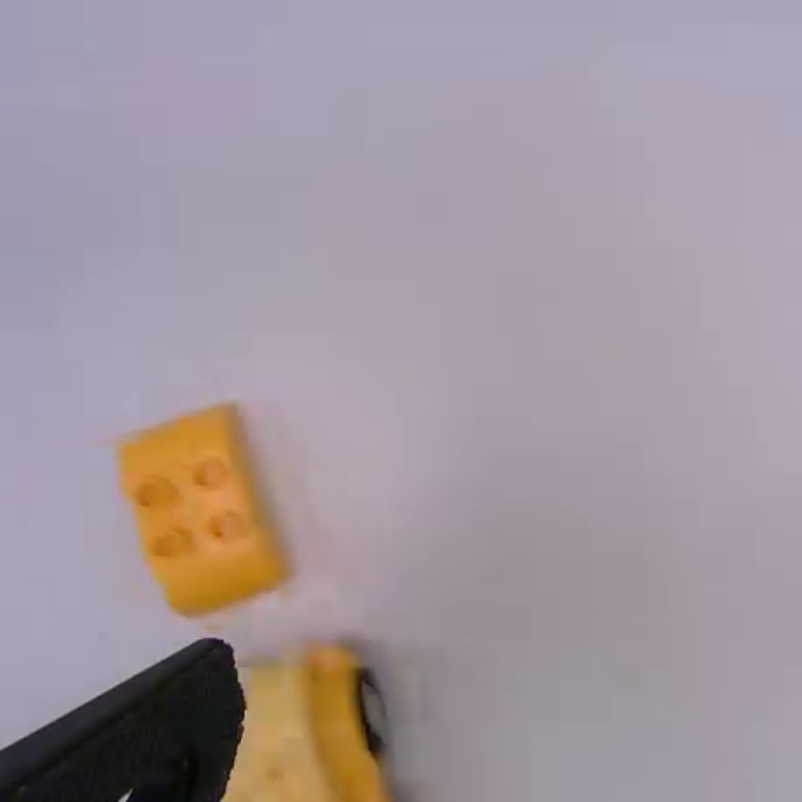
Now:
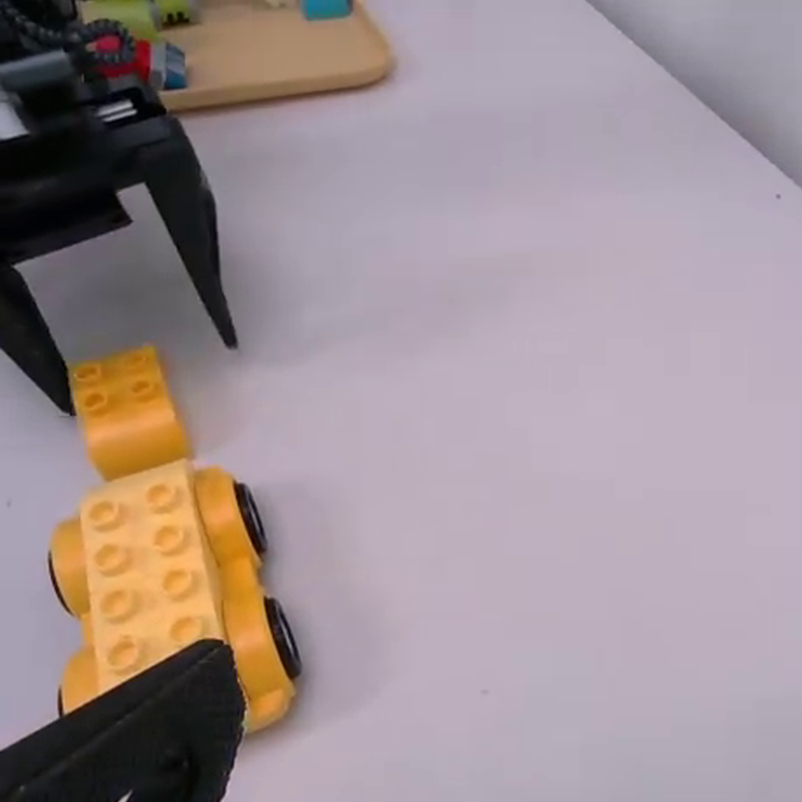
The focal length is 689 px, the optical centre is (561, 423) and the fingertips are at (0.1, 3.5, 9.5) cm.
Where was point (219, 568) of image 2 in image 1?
[340, 801]
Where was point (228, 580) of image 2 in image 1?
out of view
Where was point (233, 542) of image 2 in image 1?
[354, 762]
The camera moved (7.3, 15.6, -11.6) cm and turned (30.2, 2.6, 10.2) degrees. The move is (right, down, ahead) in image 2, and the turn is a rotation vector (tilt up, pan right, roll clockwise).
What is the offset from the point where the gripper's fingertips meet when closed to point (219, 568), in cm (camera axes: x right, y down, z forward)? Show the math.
Match in image 1: (340, 801)
Lens distortion: small
Without the rotation = (340, 801) rotated by (-30.2, -2.6, -10.2) degrees = (299, 1672)
Disparity in y = 1672 - 568 = 1104 px
Pixels from centre = 1672 - 423 = 1249 px
Depth = (focal length × move down - pixels from centre × move ahead) / disparity = (689 × 15.6 - 1249 × (-11.6)) / 1104 = (10748.4 - (-14488.4)) / 1104 = 25236.8 / 1104 = 22.9 cm
Right of the camera = (x - centre x) × depth / focal length = (219 - 561) × 22.9 / 689 = -11.4 cm
Down from the camera = (y - centre y) × depth / focal length = (568 - 423) × 22.9 / 689 = 4.8 cm
Offset = (right, down, depth) - fingertips = (-11.4, 4.8, 22.9) - (0.1, 3.5, 9.5) = (-11.5, 1.3, 13.4) cm
Between the fingers? no
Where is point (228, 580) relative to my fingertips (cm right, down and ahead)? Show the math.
Match in image 1: out of view, so can't triangulate
Depth ≈ 22.0 cm
Right of the camera ≈ -10.8 cm
Down from the camera ≈ 5.1 cm
Offset = (right, down, depth) - fingertips = (-10.8, 5.1, 22.0) - (0.1, 3.5, 9.5) = (-10.9, 1.6, 12.5) cm
Between the fingers? no
